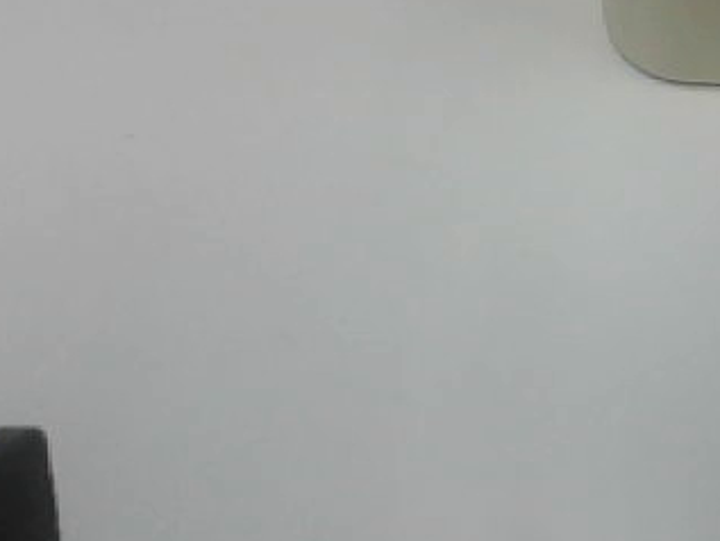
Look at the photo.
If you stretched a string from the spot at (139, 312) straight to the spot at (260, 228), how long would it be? About 49 mm.
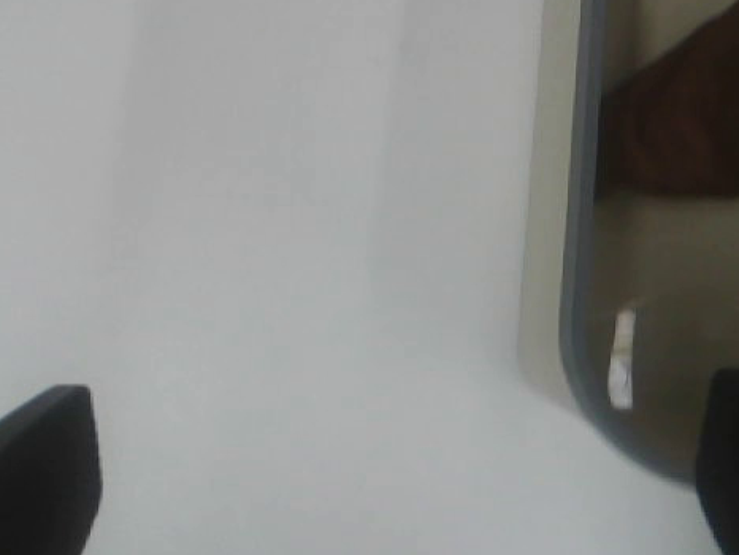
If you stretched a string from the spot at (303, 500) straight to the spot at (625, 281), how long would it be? About 220 mm.
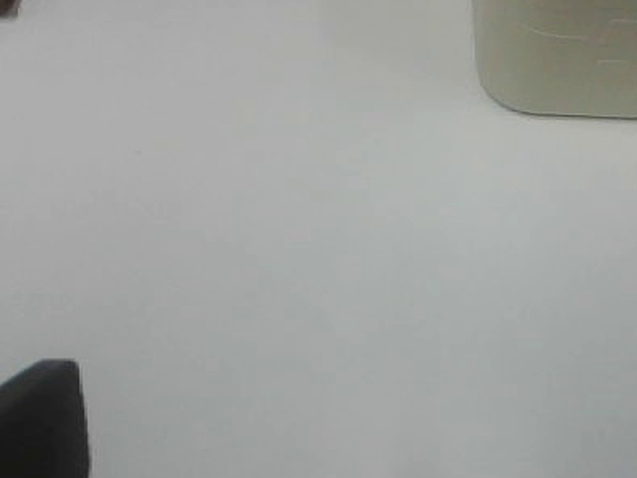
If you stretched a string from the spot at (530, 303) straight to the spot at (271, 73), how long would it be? About 190 mm.
